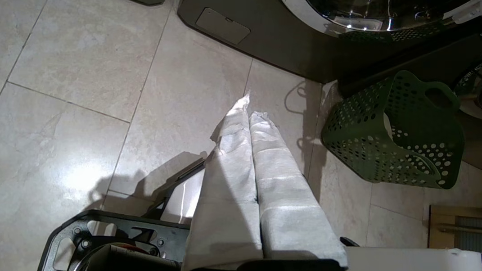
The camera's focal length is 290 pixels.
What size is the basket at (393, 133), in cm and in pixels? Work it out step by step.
Actual size ≈ 40.6 cm
Endpoints: (389, 181), (399, 71)
Size in pixels = √((399 − 389)² + (181 − 71)²) = 110 px
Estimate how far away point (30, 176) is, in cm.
78.7
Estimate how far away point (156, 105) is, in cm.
95.0
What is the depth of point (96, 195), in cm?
84.1
